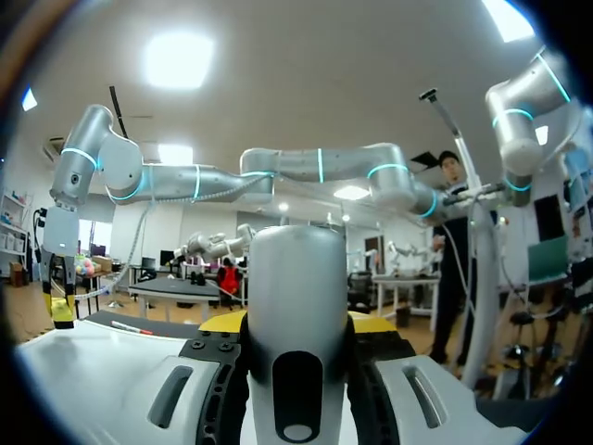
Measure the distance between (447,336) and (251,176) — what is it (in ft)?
5.855

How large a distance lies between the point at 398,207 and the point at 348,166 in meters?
0.193

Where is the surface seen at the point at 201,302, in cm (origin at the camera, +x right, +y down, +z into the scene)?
(-69.4, 51.3, 117.6)

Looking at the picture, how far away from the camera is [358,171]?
52.6 cm

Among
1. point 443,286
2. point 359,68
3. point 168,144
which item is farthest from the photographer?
point 168,144

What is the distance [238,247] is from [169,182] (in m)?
1.064

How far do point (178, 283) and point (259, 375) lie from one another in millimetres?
1962

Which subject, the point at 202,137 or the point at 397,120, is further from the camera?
the point at 202,137

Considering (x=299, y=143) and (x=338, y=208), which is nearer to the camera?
(x=299, y=143)

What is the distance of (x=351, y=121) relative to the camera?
7.021ft

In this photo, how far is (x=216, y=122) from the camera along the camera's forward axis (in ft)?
6.736

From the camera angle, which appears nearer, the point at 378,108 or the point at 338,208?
the point at 378,108

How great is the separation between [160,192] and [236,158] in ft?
9.452

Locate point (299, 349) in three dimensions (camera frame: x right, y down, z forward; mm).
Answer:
(-1, 50, 72)

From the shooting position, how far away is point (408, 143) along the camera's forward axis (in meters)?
2.422

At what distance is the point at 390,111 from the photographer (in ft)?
6.119

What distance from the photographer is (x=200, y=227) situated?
4.277 m

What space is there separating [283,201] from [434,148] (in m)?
3.486

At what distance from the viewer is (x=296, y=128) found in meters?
2.306

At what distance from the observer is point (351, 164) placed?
517 millimetres

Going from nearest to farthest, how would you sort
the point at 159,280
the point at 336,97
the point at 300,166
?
1. the point at 300,166
2. the point at 159,280
3. the point at 336,97

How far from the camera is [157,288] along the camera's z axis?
1095 mm

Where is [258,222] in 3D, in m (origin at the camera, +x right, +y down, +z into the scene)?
(-1.064, -0.177, 4.782)
